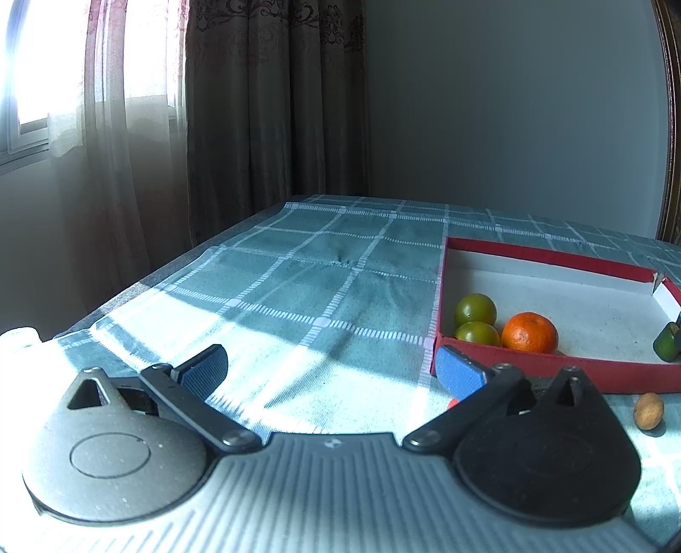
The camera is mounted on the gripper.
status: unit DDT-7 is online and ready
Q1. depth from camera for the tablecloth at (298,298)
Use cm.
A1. About 29.7cm

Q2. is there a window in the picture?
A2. yes, there's a window at the left side of the picture.

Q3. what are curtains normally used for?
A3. they're used to block or soften light from a window and give some privacy.

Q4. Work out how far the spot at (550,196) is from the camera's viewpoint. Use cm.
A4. About 98.1cm

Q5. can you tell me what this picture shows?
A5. a gripper reaches over a table with a checked cloth, where some fruit sits in a shallow red and white box near a curtained window.

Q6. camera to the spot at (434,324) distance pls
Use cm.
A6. About 25.5cm

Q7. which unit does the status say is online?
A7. unit DDT-7

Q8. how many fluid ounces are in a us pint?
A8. there are 16 us fluid ounces in a us pint.

